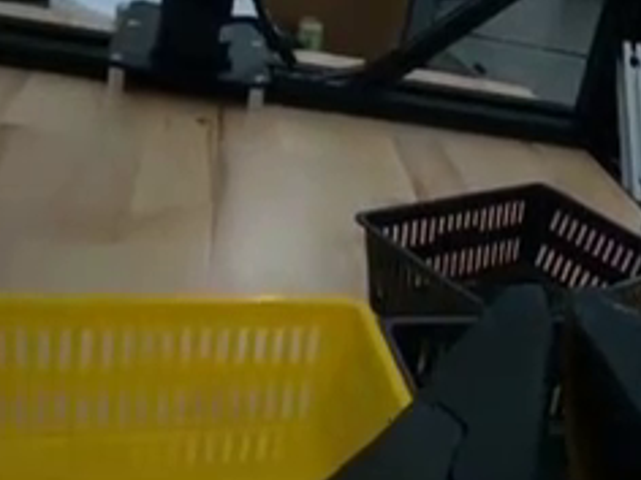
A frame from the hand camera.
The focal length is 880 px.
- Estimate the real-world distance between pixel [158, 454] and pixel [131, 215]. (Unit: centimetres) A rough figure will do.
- 21 centimetres
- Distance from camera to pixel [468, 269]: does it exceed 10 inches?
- Yes
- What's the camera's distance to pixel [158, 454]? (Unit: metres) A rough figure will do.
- 0.36 metres
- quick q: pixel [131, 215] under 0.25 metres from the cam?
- No
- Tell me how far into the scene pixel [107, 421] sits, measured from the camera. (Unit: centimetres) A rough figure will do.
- 36 centimetres
